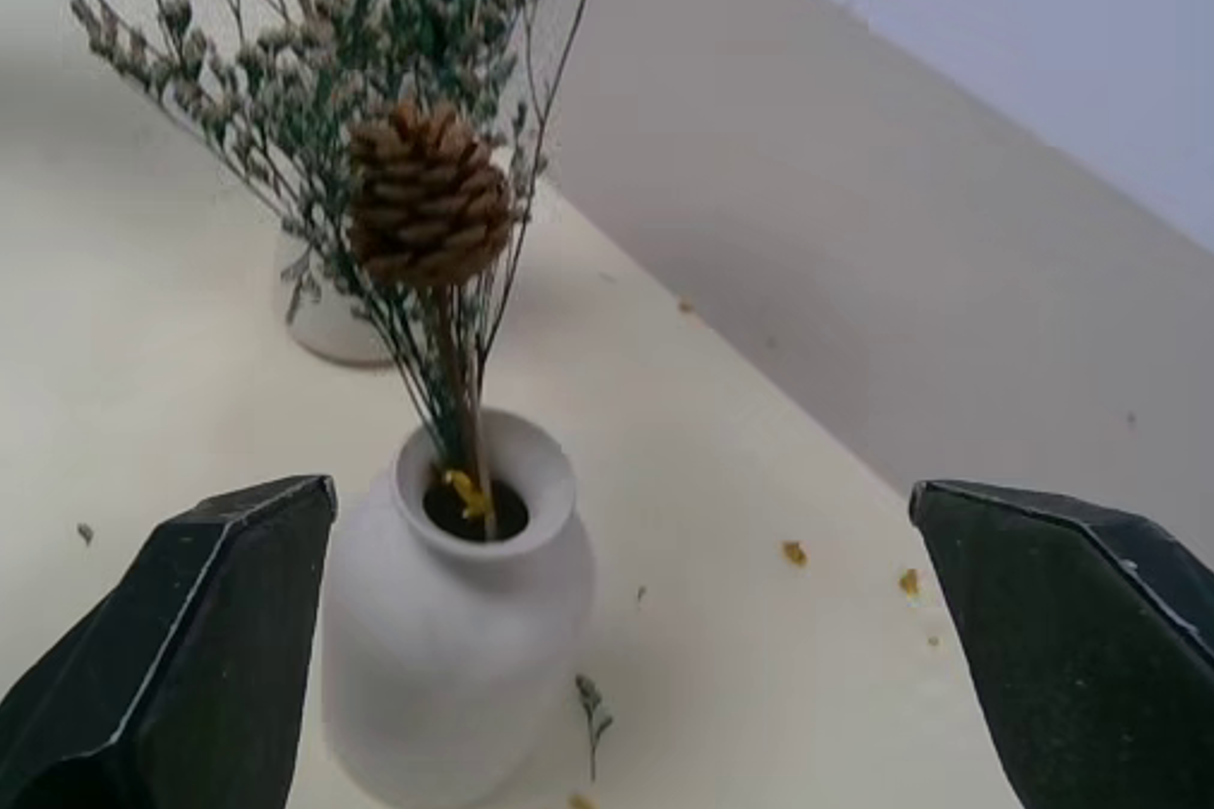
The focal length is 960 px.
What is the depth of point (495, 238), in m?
0.19
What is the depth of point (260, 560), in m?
0.08
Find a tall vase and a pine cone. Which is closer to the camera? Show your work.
Tall vase: pixel (452, 637), depth ≈ 23.1 cm
Pine cone: pixel (430, 188), depth ≈ 18.3 cm
Comparison: 18.3 < 23.1
Answer: pine cone
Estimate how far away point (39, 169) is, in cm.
45.6
